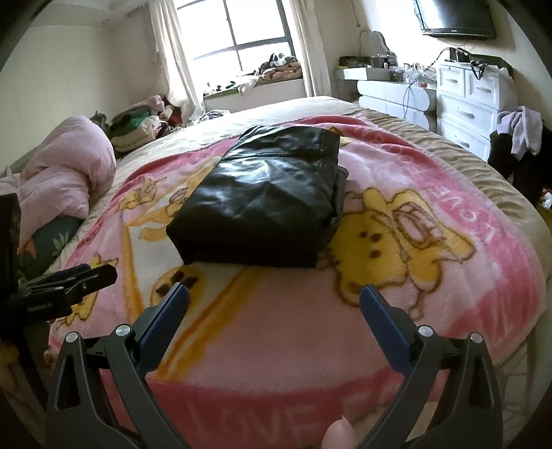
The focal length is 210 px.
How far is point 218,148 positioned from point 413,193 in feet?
2.19

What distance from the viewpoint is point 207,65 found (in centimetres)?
259.0

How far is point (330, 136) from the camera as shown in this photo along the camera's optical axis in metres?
0.32

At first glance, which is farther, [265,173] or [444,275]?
[265,173]

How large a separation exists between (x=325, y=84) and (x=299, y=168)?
3.21 metres

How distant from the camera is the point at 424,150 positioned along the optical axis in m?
0.40

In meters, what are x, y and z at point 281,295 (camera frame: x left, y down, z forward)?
(-0.007, 0.070, 0.211)

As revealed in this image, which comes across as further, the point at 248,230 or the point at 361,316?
the point at 248,230

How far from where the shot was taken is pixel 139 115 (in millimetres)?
1706

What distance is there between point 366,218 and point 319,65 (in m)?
3.21

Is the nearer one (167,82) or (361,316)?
(361,316)

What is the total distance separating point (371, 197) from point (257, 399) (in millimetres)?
298

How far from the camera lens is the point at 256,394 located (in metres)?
0.14

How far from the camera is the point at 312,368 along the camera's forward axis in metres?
0.15

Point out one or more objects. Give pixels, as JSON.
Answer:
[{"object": "pink duvet", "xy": [65, 165]}]

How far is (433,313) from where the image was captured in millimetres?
148

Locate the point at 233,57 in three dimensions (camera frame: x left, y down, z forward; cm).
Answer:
(67.3, -275.8, 259.8)

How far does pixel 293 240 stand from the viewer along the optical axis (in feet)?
0.67
